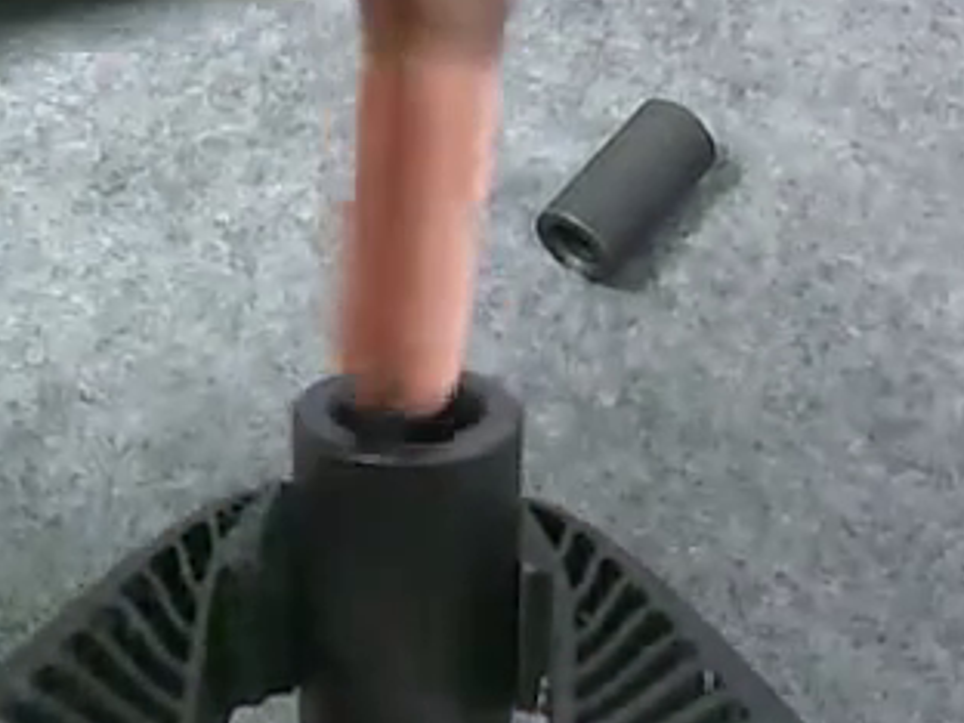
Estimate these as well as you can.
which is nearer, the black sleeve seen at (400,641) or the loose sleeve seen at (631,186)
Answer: The black sleeve
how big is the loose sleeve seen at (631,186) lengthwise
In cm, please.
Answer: 3.8 cm
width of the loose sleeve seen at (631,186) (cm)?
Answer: 1.9 cm
